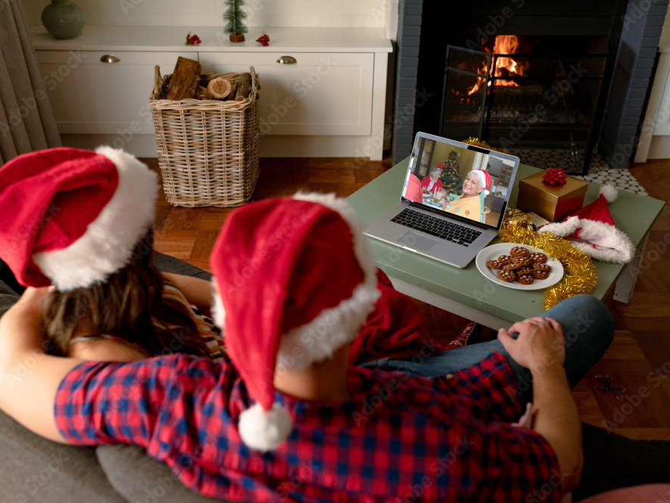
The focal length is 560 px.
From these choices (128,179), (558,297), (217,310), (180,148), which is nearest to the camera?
(217,310)

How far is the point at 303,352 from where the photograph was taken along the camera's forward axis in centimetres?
64

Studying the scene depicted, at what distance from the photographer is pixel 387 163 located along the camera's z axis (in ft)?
10.3

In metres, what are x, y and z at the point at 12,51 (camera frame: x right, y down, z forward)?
(-1.45, -0.90, 2.52)

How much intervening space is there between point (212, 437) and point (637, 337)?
1708mm

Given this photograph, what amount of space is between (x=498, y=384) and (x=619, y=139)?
237cm

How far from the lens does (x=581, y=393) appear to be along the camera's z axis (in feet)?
5.62

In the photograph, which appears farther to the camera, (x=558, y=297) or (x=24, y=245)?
(x=558, y=297)

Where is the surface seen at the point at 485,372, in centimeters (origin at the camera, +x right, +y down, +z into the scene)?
(30, 24, 110)

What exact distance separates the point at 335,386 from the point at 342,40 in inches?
99.8

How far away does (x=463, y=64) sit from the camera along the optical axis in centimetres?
275

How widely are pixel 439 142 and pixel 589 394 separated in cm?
90

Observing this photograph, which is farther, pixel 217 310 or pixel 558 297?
pixel 558 297

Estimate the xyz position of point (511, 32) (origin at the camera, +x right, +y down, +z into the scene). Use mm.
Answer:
(887, -1100, 2819)

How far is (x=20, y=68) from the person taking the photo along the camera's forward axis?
2563mm

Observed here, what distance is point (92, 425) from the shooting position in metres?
0.74

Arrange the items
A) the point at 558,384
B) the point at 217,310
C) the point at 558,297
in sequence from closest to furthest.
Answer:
the point at 217,310 → the point at 558,384 → the point at 558,297

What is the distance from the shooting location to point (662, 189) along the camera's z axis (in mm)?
2836

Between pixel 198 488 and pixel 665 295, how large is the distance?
6.61 feet

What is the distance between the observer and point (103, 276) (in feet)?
2.78

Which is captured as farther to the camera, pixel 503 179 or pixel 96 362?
pixel 503 179

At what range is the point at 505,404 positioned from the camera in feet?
3.49

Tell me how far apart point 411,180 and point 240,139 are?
0.96 m
